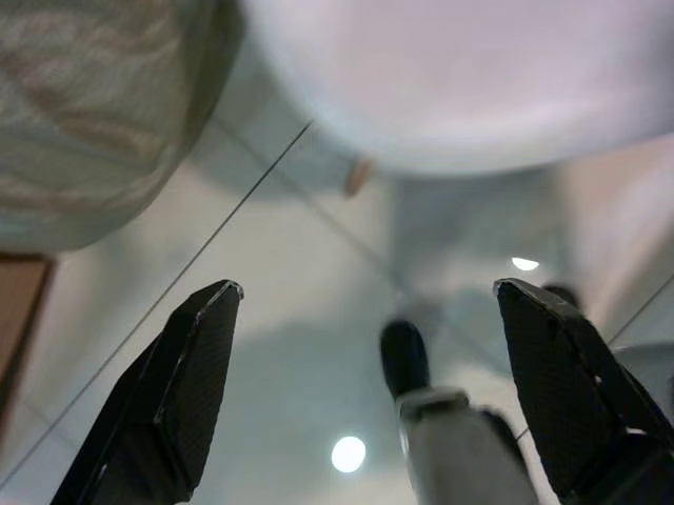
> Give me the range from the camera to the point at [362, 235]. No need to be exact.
27 in
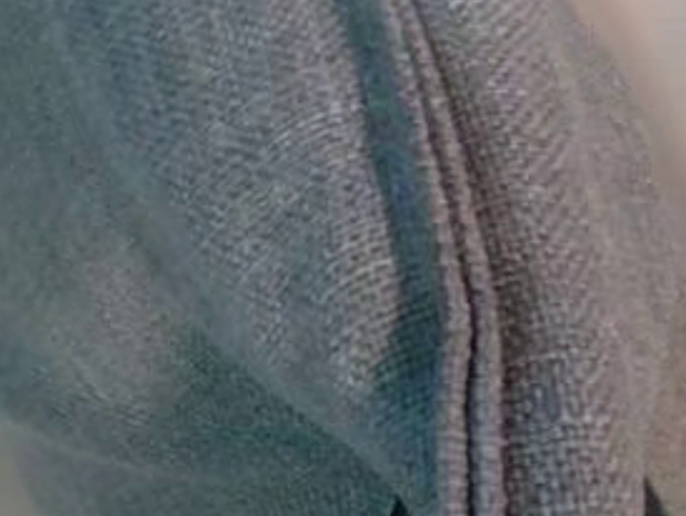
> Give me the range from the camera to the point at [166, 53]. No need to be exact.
4 in
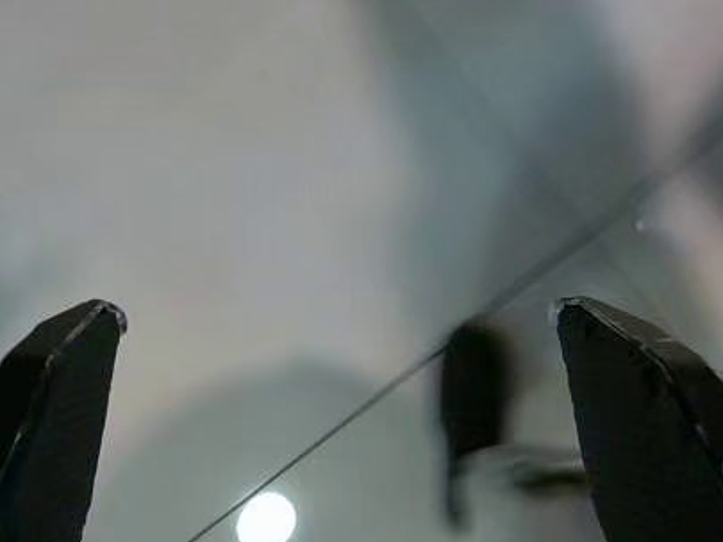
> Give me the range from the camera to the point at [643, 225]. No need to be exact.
26 in
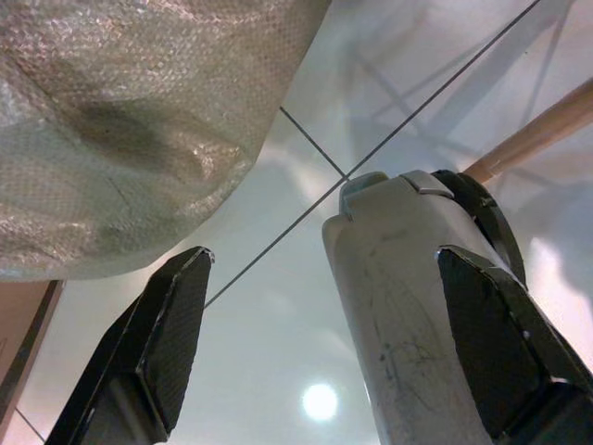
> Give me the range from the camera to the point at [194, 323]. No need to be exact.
4 in
